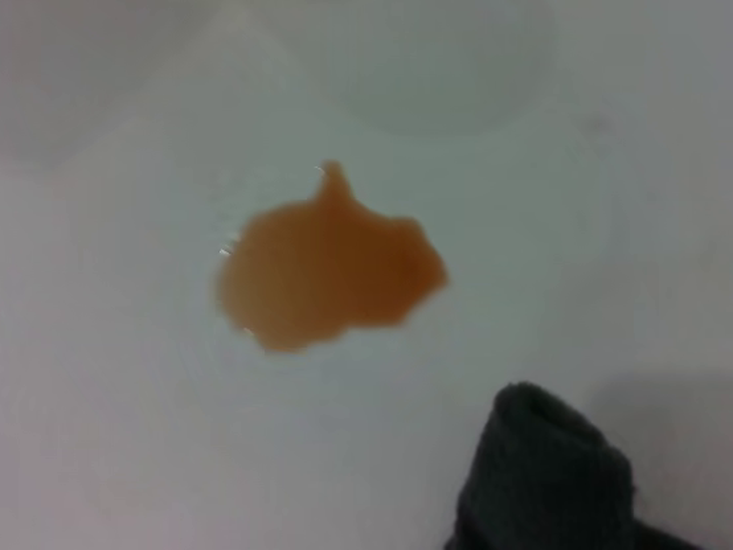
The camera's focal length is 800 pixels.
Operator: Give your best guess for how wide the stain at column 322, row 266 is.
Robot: 5.3 centimetres.
